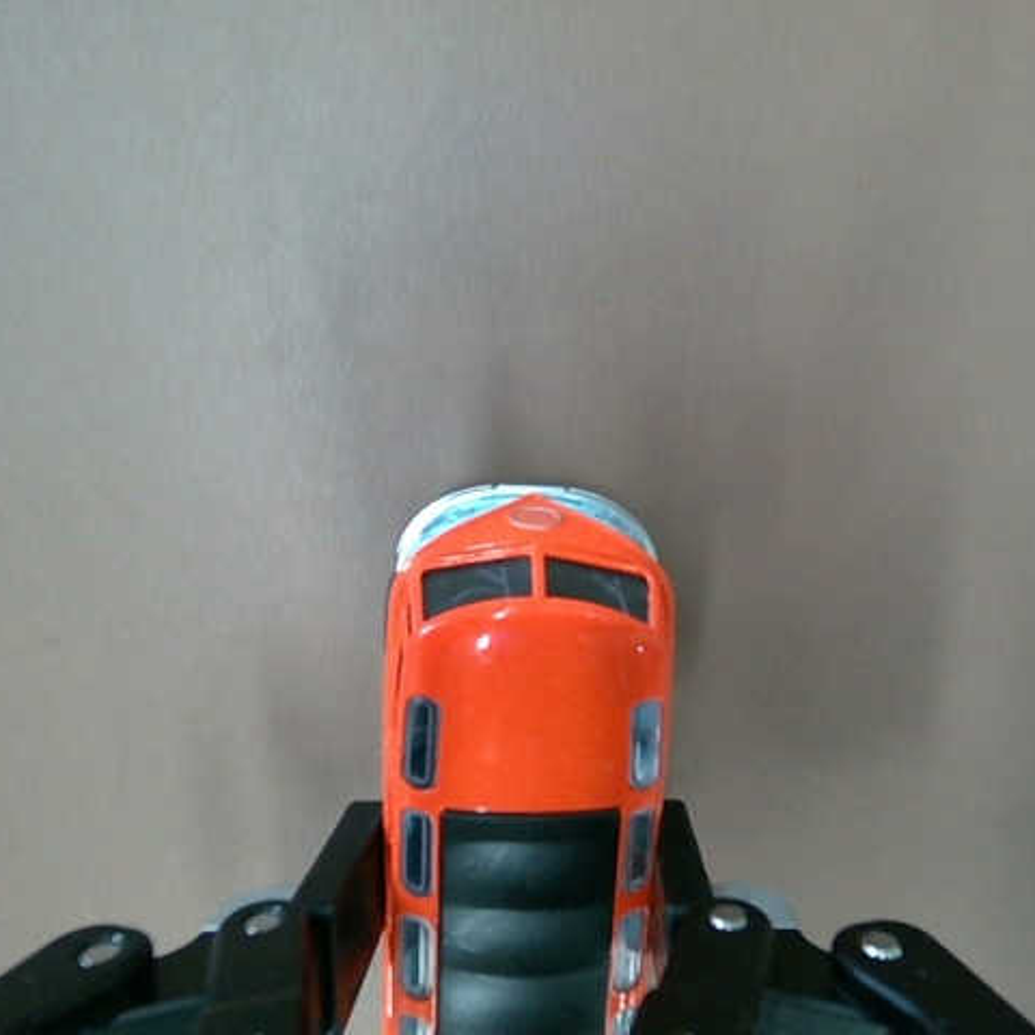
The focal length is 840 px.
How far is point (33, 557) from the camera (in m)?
0.16
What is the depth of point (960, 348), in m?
0.17
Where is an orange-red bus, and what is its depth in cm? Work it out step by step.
Location: (529, 647)
Edges: (384, 760), (667, 760)
Size in the image = 667 - 384 = 283 px
Actual size ~ 4.5 cm
Distance = focal length * actual size / size in the image = 840 * 4.5 / 283 = 13.4 cm
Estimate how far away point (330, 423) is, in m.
0.16
